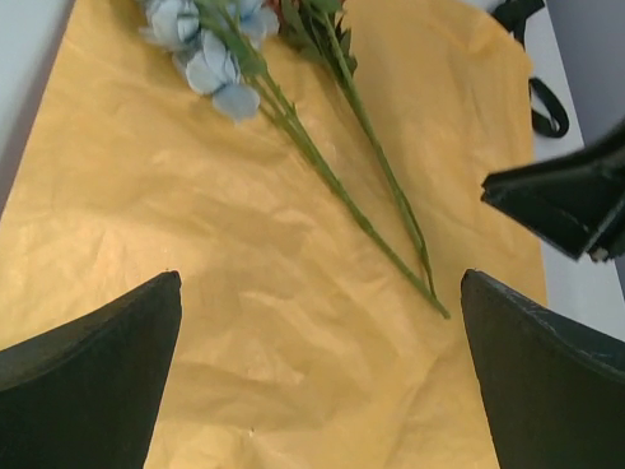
How much farther away does point (306, 135) sit than point (178, 138)? -> 63 mm
From the camera's point of view, how much farther is point (596, 319) than point (155, 389)? -> 556 mm
Let me check the distance from point (287, 439) to point (542, 256). -> 439 mm
Distance of point (575, 346) from the lens? -> 86 mm
Which is closer to where the photo was taken from, point (287, 439) or point (542, 256)? -> point (287, 439)
If you measured straight from point (596, 319) to point (155, 389) with a ruler, what would you get? -> 711 mm
